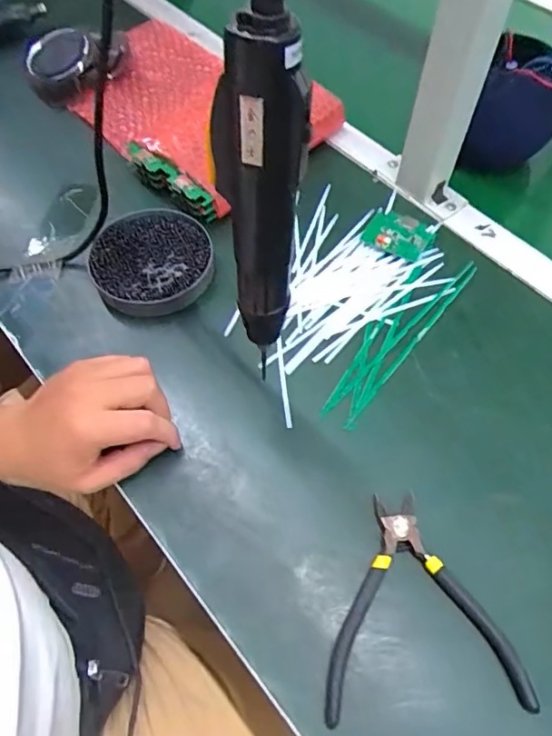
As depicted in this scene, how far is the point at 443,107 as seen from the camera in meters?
0.458

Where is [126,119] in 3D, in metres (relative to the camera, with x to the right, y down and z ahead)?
(-0.179, -0.297, 0.621)

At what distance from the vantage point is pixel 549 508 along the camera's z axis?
1.272 ft

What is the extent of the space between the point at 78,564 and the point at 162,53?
64.5 cm

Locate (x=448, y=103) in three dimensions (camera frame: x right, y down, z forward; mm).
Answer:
(151, -231, 454)

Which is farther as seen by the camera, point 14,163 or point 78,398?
point 14,163

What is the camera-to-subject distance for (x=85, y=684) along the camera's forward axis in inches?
17.41

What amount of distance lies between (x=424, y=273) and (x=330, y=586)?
0.291 m

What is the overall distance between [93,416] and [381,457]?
0.219 m

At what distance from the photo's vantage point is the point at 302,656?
333mm

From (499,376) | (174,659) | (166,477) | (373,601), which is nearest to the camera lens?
(373,601)

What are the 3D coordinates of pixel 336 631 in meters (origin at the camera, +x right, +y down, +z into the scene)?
(0.040, 0.173, 0.341)

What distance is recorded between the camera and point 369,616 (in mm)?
348

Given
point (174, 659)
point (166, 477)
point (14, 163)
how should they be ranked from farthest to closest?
point (14, 163) → point (174, 659) → point (166, 477)

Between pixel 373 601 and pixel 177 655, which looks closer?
pixel 373 601

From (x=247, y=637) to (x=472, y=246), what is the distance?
40.4 centimetres

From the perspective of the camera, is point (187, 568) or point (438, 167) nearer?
point (187, 568)

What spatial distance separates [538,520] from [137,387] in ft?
1.020

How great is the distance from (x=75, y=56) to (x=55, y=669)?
2.359 ft

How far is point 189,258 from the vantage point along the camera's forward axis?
491 mm

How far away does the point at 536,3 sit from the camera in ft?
2.056

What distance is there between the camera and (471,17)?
38.4cm

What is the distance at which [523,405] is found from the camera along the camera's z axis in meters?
0.429
